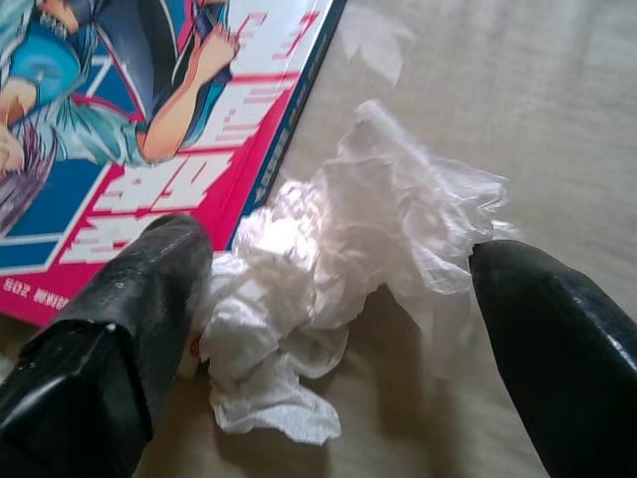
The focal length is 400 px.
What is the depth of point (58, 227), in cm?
12.1
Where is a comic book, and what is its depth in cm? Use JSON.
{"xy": [146, 109], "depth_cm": 13.5}
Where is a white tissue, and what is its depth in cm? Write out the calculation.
Pixel: (392, 214)
Edge pixels: (214, 407), (464, 164)
Size in pixels = √((464 - 214)² + (407 - 164)²) = 349 px
Real size ≈ 8.6 cm
Depth = focal length × real size / size in pixels = 400 × 8.6 / 349 = 9.9 cm
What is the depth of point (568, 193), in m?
0.140
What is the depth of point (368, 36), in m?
0.153
